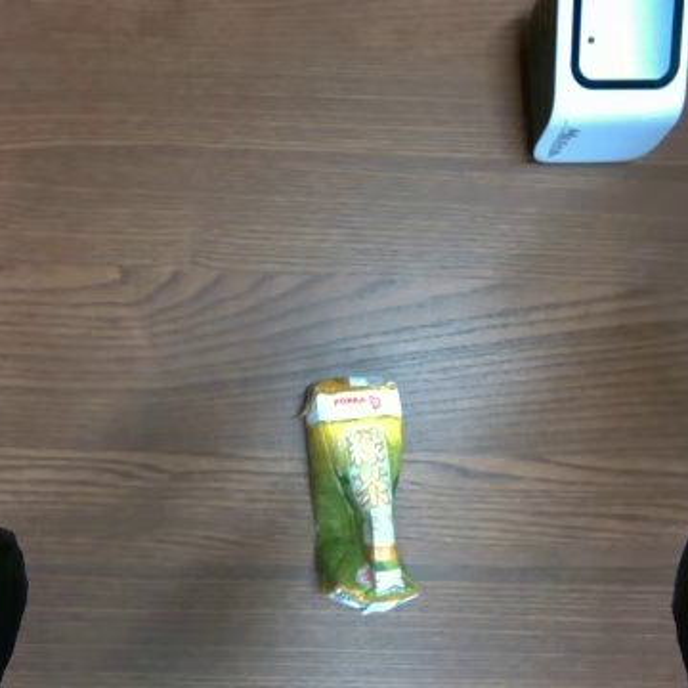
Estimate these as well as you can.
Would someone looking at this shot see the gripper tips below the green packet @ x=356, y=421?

Yes.

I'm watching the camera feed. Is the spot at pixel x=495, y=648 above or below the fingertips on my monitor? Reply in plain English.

The spot at pixel x=495, y=648 appears below the fingertips in the picture.

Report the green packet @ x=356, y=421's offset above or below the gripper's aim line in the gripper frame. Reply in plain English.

Go 13.1 centimetres down.

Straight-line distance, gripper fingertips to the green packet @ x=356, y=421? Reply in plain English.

I estimate 27.6 centimetres.

